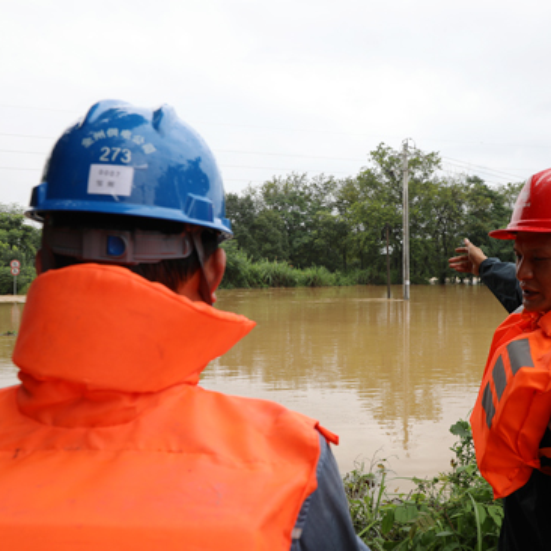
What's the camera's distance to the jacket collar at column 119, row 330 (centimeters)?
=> roughly 83.6 cm
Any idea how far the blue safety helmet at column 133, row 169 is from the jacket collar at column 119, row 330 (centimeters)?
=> roughly 22.4 cm
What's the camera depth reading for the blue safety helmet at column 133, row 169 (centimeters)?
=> roughly 93.2 cm
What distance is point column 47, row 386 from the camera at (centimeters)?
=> roughly 85.1 cm
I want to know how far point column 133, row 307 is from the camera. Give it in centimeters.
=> roughly 83.6 cm
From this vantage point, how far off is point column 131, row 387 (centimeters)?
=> roughly 84.7 cm
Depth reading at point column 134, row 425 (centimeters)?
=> roughly 85.8 cm
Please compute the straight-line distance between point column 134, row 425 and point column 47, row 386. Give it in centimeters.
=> roughly 11.2 cm
